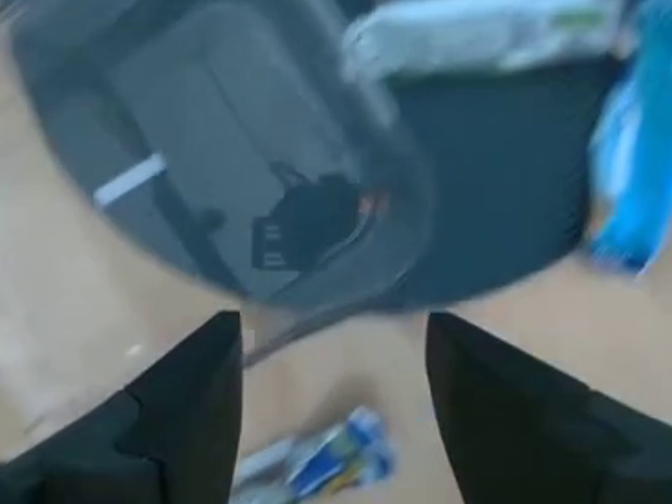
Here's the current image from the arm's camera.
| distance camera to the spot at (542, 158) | 31.0 centimeters |
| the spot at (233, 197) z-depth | 30.9 centimeters |
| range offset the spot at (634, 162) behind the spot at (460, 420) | 20.0 centimeters |
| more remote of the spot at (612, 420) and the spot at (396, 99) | the spot at (396, 99) |
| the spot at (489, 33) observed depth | 28.4 centimeters |
